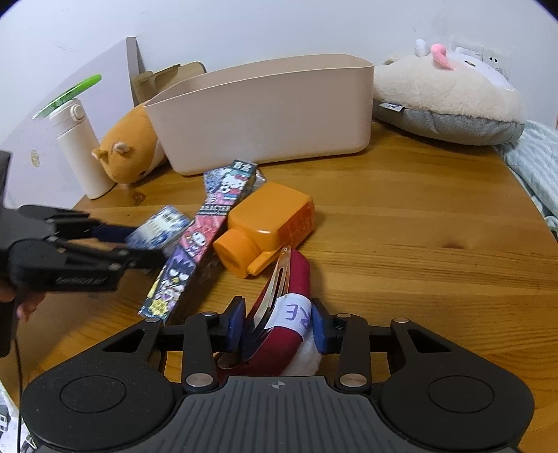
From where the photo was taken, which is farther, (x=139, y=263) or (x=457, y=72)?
(x=457, y=72)

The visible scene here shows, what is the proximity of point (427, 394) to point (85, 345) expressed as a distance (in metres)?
0.252

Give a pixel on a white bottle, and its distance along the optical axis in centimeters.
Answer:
(82, 150), 30.8 centimeters

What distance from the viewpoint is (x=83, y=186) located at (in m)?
0.351

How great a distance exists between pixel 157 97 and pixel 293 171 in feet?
0.766

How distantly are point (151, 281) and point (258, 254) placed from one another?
109mm

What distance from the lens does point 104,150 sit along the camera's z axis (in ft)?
0.992

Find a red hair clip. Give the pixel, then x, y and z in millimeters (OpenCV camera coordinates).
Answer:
[284, 314], at (2, 32, 116)

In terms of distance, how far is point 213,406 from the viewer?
4.7 centimetres

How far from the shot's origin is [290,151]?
30.3 centimetres

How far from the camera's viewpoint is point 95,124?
0.598 meters

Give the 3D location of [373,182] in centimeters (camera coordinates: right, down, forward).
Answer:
(10.4, -6.8, 26.9)

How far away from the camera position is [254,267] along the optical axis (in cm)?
18.6

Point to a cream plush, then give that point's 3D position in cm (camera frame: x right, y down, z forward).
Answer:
(446, 94), at (20.9, -18.6, 23.4)

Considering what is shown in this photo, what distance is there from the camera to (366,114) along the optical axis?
270mm

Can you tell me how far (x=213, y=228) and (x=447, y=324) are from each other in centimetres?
18.8

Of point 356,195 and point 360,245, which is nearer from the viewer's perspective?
point 360,245

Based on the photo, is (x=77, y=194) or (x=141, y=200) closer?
(x=141, y=200)

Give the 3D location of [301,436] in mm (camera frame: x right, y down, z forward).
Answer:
(4, 37, 40)

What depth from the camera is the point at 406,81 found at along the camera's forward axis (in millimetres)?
271
